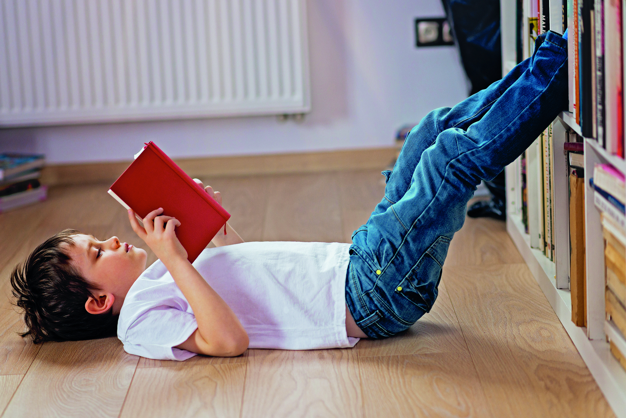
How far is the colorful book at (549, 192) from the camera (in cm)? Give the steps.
Endpoints: (547, 127), (549, 258)
Actual size ≈ 20.5 cm
Size in pixels = √((549 − 547)² + (258 − 127)²) = 131 px
Focal length ≈ 1380 px
Depth = focal length × actual size / size in pixels = 1380 × 20.5 / 131 = 216.0 cm
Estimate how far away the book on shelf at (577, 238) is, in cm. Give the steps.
Endpoints: (576, 169), (579, 326)
Actual size ≈ 22.5 cm
Size in pixels = √((579 − 576)² + (326 − 169)²) = 157 px
Depth = focal length × actual size / size in pixels = 1380 × 22.5 / 157 = 197.8 cm
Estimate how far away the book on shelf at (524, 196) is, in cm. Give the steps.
Endpoints: (523, 152), (525, 231)
Actual size ≈ 13.7 cm
Size in pixels = √((525 − 523)² + (231 − 152)²) = 79 px
Depth = focal length × actual size / size in pixels = 1380 × 13.7 / 79 = 239.3 cm
